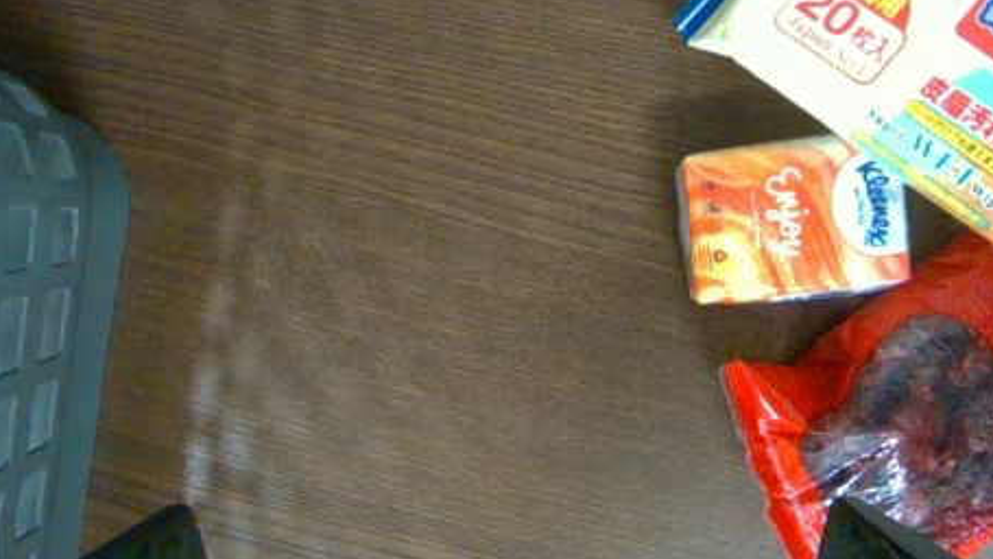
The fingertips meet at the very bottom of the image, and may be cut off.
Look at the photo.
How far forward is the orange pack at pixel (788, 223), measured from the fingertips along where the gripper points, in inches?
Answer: Around 6.4 in forward.
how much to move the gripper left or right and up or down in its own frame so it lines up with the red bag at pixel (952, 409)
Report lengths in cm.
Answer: You'd move 15.1 cm right and 7.1 cm down.
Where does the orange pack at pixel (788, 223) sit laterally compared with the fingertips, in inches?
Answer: Approximately 3.8 in right.
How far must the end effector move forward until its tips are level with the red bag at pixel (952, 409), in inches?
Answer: About 5.1 in.
